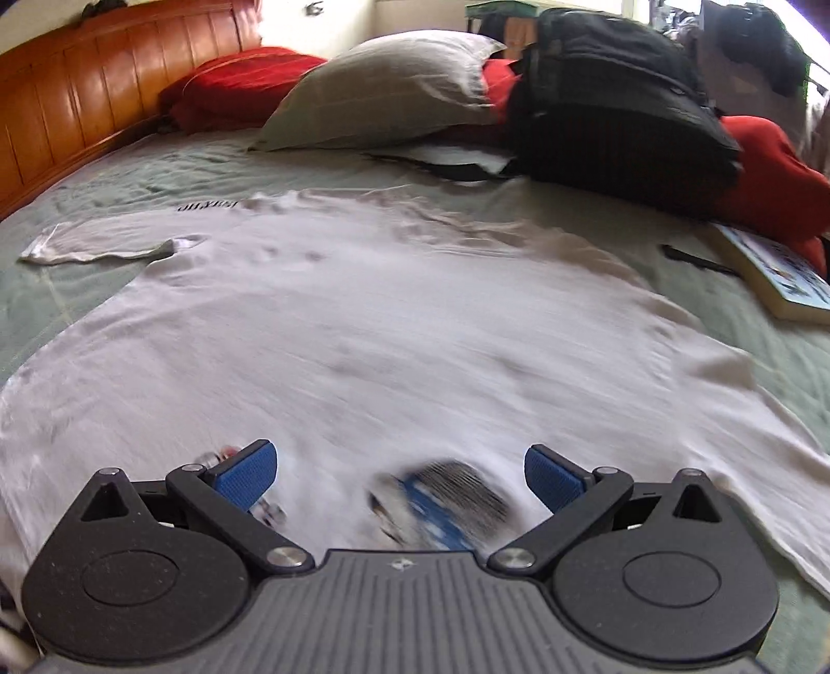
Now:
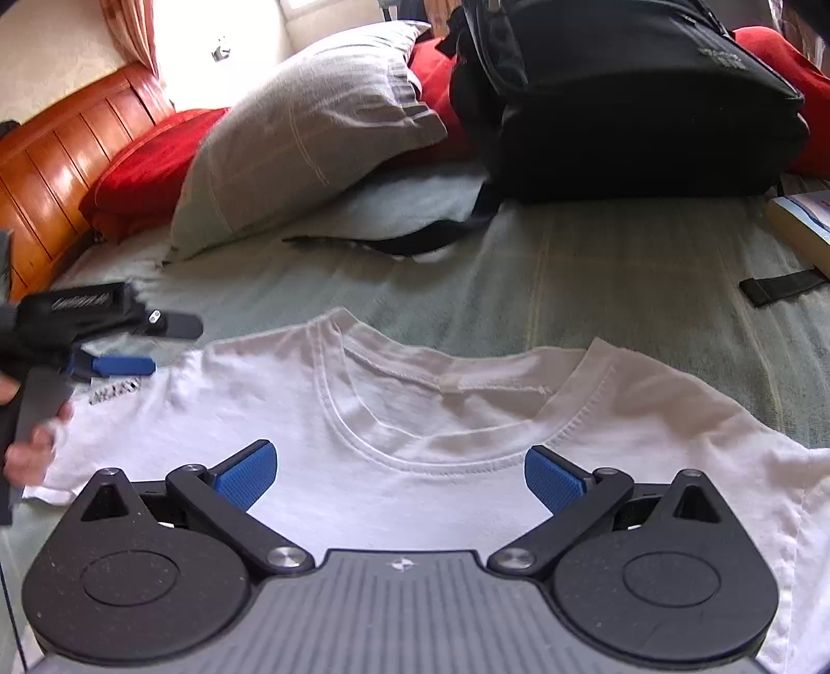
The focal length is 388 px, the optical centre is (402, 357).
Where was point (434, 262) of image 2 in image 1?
[468, 187]
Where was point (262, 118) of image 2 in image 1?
[367, 71]
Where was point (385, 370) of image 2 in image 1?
[431, 218]
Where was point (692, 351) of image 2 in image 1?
[614, 256]
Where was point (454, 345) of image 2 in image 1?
[473, 218]
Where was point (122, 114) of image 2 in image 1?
[217, 30]
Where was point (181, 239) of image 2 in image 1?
[274, 135]
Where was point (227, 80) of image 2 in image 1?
[311, 35]
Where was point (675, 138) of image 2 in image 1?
[640, 157]
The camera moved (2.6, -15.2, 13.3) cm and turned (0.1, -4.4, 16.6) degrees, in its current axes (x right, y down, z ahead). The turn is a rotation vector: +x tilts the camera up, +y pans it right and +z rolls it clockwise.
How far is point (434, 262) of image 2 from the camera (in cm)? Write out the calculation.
In image 1: (468, 187)
Lens distortion: too large to triangulate
Depth by eye: about 30.1 cm
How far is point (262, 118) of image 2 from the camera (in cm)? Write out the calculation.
In image 1: (367, 71)
Lens distortion: too large to triangulate
Depth by eye: about 41.4 cm
